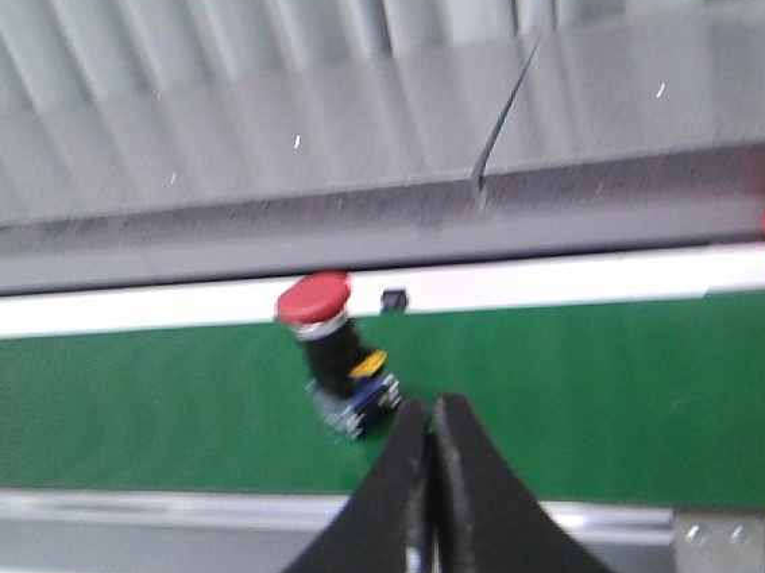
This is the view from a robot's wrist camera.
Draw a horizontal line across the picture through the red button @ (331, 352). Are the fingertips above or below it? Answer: below
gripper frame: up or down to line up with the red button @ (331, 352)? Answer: down
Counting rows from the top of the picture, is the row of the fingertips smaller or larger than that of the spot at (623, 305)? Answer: larger
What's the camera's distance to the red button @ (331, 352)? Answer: 307 millimeters
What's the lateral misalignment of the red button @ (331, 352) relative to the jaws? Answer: 49 millimeters to the left
